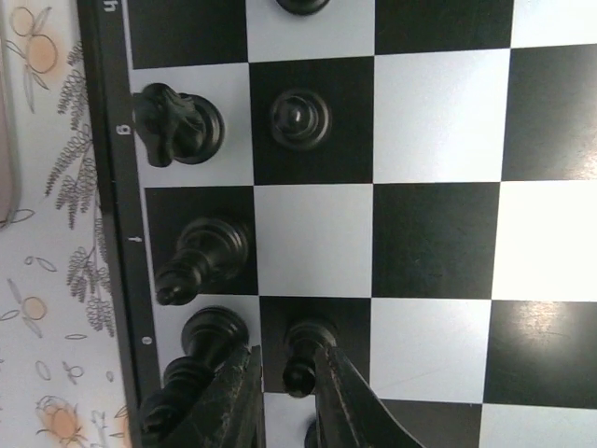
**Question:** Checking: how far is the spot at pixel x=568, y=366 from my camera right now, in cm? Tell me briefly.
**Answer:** The range from the camera to the spot at pixel x=568, y=366 is 11.3 cm.

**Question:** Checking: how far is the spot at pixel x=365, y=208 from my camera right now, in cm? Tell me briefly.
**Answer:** The range from the camera to the spot at pixel x=365, y=208 is 10.8 cm.

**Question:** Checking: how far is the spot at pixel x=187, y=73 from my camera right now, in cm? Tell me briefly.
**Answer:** The range from the camera to the spot at pixel x=187, y=73 is 10.5 cm.

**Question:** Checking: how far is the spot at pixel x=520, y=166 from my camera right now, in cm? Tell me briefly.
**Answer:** The range from the camera to the spot at pixel x=520, y=166 is 10.3 cm.

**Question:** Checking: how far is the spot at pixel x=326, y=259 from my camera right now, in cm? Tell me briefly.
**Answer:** The range from the camera to the spot at pixel x=326, y=259 is 11.2 cm.

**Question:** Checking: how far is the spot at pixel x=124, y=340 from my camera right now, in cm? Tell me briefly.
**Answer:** The range from the camera to the spot at pixel x=124, y=340 is 12.3 cm.

